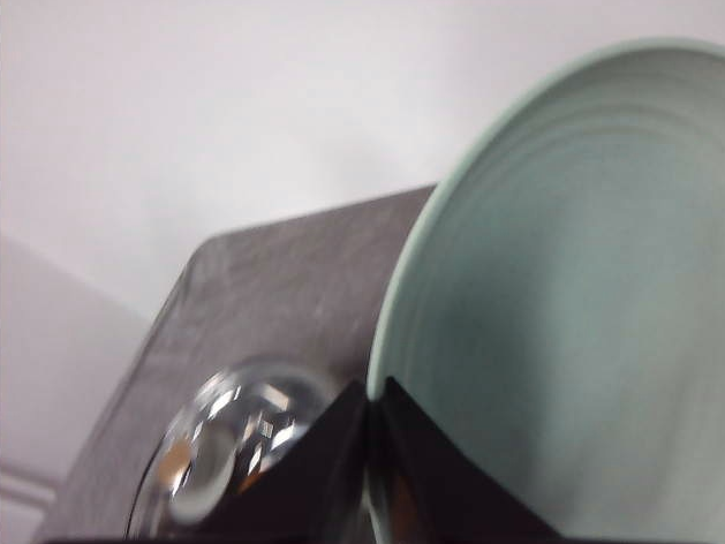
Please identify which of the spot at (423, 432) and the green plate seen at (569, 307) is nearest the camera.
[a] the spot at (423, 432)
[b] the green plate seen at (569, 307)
[a]
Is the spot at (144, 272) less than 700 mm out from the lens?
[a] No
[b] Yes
[a]
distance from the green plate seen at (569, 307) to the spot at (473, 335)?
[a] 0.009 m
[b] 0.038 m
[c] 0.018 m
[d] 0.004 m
[b]
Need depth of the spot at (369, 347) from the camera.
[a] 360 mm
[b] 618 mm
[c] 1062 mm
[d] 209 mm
[b]
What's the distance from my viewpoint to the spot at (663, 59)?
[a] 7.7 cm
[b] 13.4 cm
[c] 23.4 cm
[b]
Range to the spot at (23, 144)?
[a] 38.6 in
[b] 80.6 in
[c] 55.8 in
[a]
